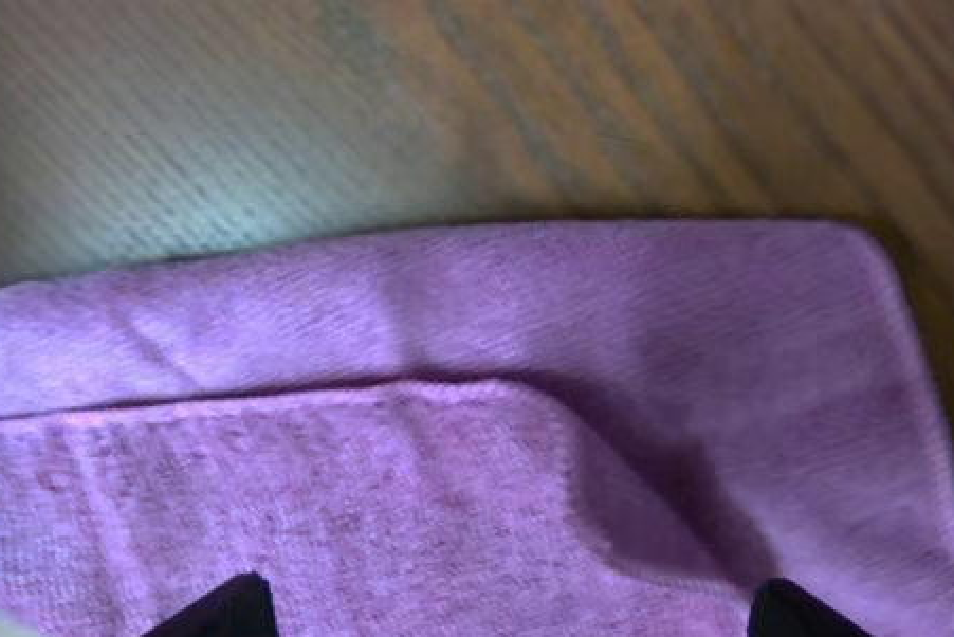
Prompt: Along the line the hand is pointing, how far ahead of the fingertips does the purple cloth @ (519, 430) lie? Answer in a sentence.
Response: The along-axis distance from the fingertips to the purple cloth @ (519, 430) works out to 7.2 cm.

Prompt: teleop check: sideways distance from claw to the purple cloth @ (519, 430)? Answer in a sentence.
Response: Measured left/right from the fingertips, the purple cloth @ (519, 430) sits 0.3 cm to the right.

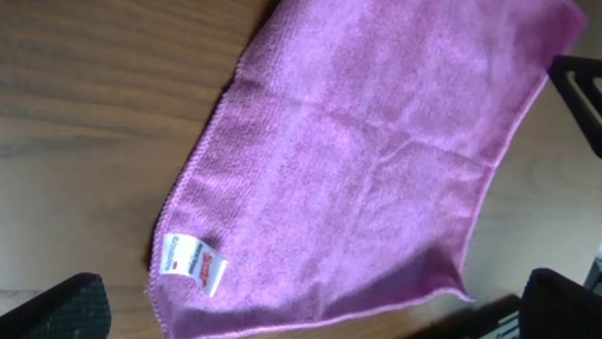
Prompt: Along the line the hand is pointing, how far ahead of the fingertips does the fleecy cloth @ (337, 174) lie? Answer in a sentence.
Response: The along-axis distance from the fingertips to the fleecy cloth @ (337, 174) works out to 17.5 cm.

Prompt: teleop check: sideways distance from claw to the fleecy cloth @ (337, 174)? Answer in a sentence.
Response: Measured left/right from the fingertips, the fleecy cloth @ (337, 174) sits 2.0 cm to the right.

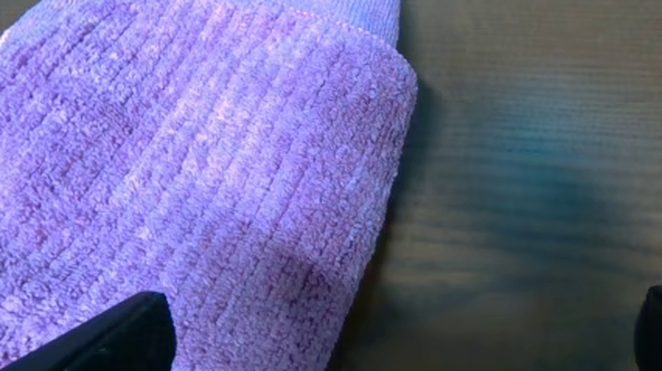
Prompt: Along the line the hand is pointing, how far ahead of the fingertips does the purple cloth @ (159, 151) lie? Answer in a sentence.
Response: The along-axis distance from the fingertips to the purple cloth @ (159, 151) works out to 6.8 cm.

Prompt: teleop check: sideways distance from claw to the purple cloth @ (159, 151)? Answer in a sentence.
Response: Measured left/right from the fingertips, the purple cloth @ (159, 151) sits 7.3 cm to the left.

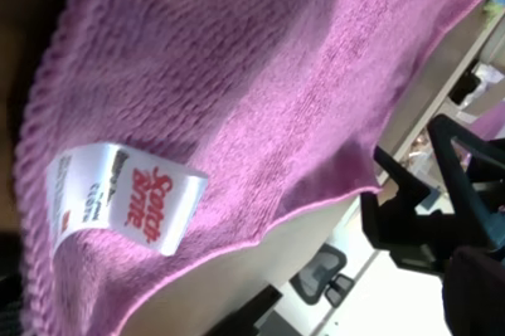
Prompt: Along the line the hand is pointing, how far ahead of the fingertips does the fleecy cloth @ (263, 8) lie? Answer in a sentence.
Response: The along-axis distance from the fingertips to the fleecy cloth @ (263, 8) works out to 1.4 cm.

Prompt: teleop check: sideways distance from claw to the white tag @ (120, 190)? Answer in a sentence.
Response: Measured left/right from the fingertips, the white tag @ (120, 190) sits 2.6 cm to the left.

